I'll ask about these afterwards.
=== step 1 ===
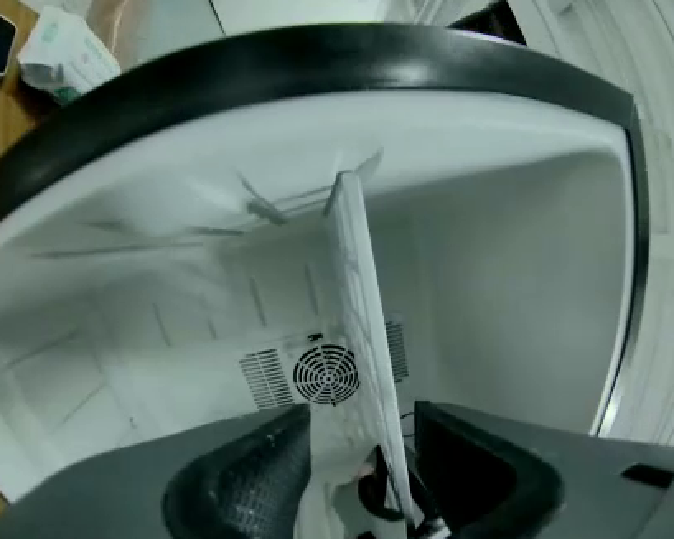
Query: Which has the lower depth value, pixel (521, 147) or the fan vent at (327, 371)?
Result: Going with pixel (521, 147).
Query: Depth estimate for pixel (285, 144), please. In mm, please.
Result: That's 66 millimeters.
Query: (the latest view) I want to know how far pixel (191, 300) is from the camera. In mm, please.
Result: I'd say 258 millimeters.
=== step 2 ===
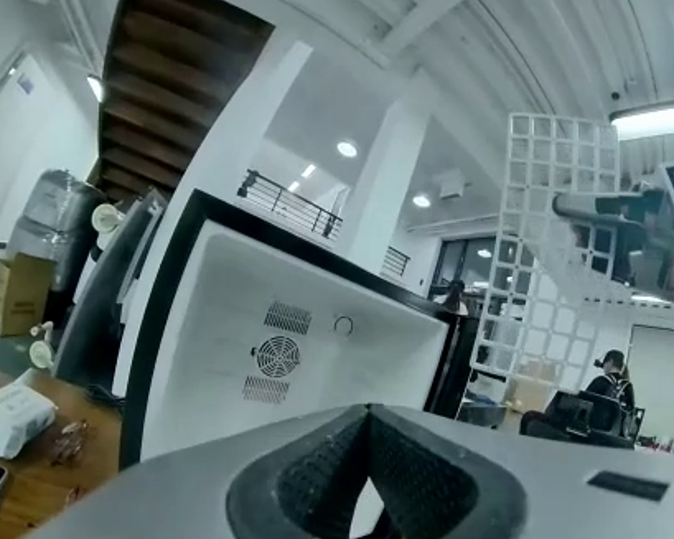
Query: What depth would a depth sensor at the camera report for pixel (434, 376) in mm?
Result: Approximately 384 millimeters.
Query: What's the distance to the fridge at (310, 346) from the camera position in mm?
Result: It's about 506 millimeters away.
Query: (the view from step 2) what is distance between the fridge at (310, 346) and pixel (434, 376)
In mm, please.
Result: Around 255 millimeters.
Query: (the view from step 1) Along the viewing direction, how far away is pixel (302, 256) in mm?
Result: It's 263 millimeters away.
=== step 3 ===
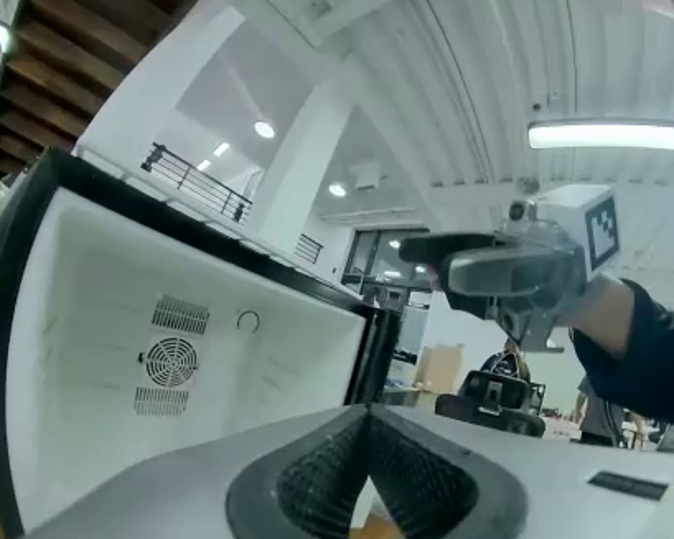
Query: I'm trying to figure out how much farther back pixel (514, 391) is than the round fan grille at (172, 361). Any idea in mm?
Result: Approximately 522 millimeters.
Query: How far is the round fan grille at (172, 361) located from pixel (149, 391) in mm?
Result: That's roughly 64 millimeters.
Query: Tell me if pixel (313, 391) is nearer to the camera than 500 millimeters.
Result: yes
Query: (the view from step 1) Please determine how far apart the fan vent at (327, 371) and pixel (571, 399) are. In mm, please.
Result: Just about 239 millimeters.
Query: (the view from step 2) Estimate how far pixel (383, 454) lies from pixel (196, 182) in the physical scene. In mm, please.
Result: ~1400 millimeters
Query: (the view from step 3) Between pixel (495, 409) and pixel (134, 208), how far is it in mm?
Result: Close to 1278 millimeters.
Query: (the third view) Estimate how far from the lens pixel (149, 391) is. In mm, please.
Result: Roughly 328 millimeters from the viewpoint.
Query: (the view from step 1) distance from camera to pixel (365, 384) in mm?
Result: 287 millimeters or so.
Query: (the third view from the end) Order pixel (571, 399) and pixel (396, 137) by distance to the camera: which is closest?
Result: pixel (396, 137)
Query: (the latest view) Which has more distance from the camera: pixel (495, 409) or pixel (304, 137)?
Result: My answer is pixel (304, 137).
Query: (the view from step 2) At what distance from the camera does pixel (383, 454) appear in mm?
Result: Maybe 86 millimeters.
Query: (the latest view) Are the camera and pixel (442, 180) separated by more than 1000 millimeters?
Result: yes
